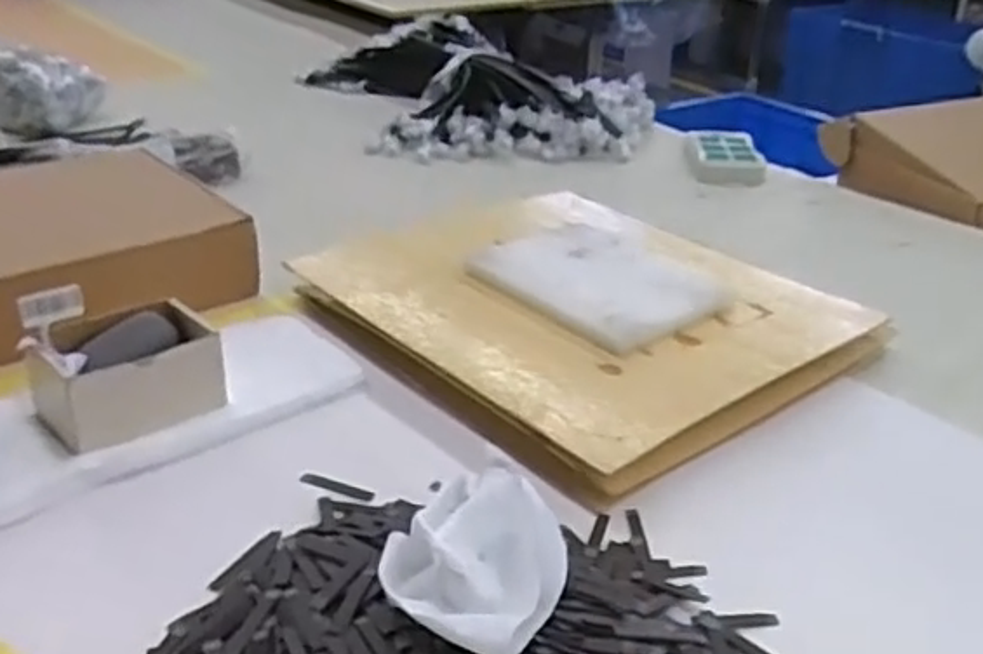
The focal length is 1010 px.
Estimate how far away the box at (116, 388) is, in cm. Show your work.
Endpoints: (31, 393), (223, 351)
True span ≈ 15.5 cm
Span in pixels = √((223 − 31)² + (393 − 351)²) = 197 px
Distance = focal length × true span / span in pixels = 1010 × 15.5 / 197 = 79.5 cm
